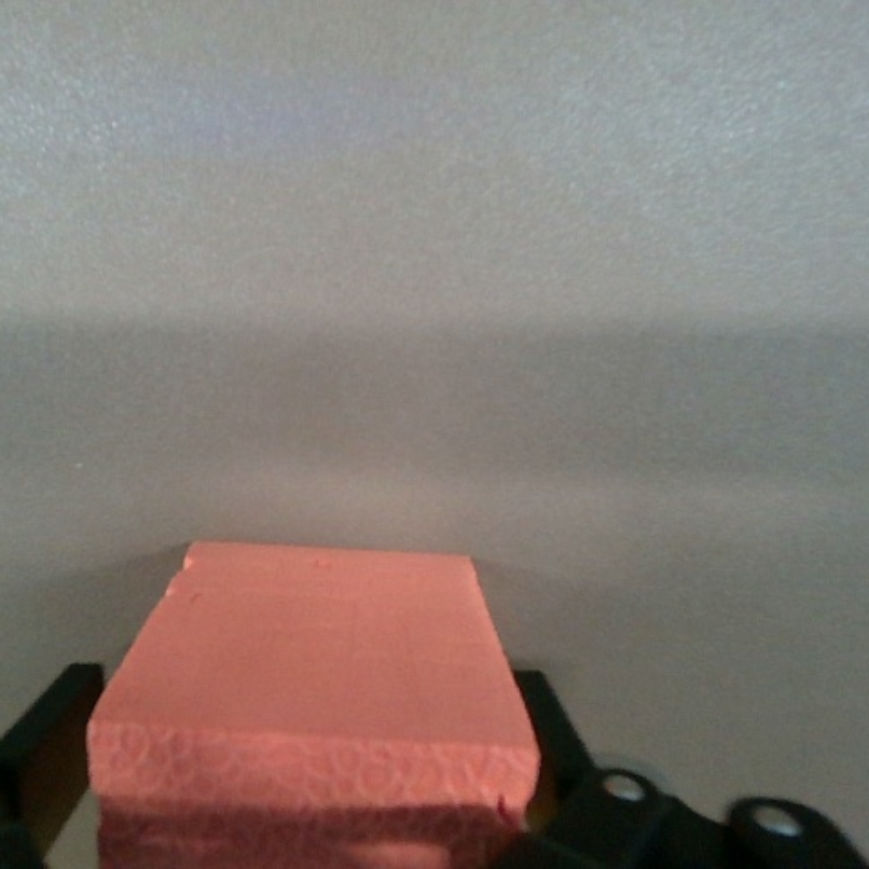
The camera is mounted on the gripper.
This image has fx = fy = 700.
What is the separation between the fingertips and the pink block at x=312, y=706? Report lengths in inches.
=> roughly 2.9 inches
